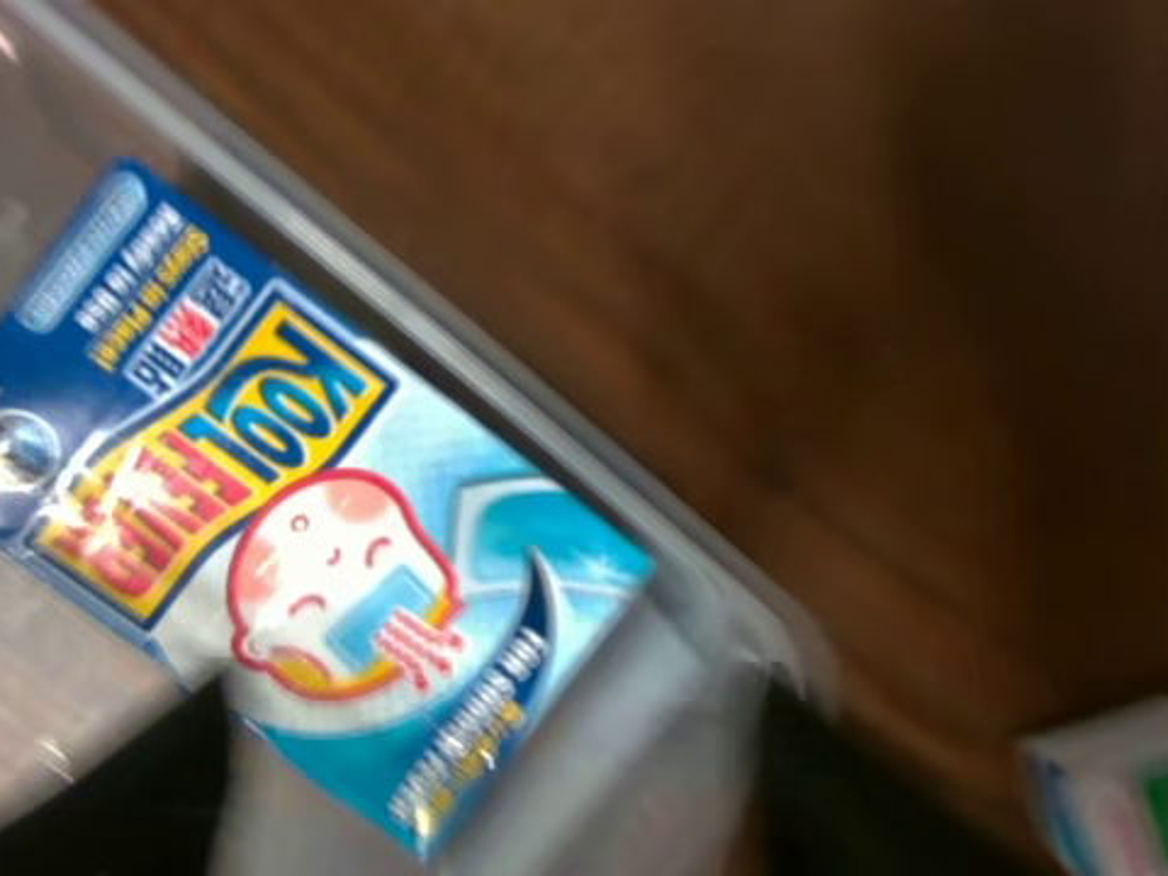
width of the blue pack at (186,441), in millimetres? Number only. 101
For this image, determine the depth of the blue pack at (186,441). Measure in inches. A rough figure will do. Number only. 8
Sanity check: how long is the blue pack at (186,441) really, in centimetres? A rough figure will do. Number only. 17
